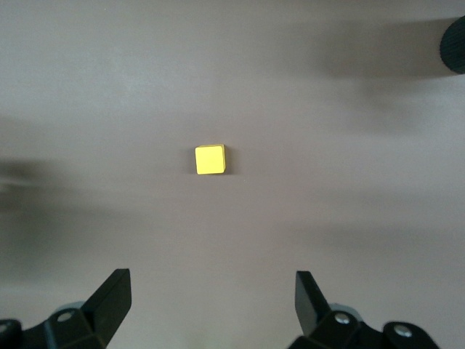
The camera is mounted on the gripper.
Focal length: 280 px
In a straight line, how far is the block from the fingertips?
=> Around 14.3 inches to the block.
